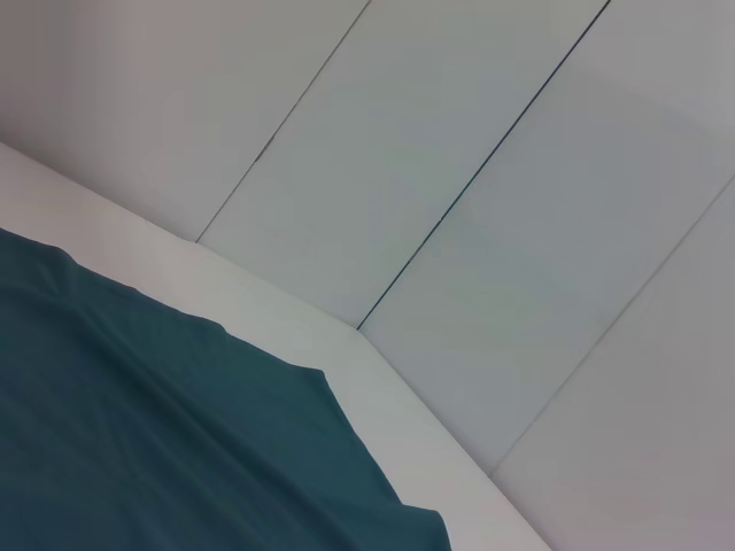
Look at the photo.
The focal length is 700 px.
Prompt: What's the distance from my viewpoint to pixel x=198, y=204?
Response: About 99.1 cm

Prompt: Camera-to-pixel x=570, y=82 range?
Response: About 113.5 cm

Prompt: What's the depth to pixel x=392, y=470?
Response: About 75.8 cm

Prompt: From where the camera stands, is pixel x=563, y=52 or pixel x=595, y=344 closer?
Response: Pixel x=595, y=344

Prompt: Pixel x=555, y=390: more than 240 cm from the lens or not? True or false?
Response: False

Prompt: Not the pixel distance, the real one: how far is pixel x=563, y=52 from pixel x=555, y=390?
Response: About 56.5 cm

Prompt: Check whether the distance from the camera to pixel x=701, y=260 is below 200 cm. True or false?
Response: True

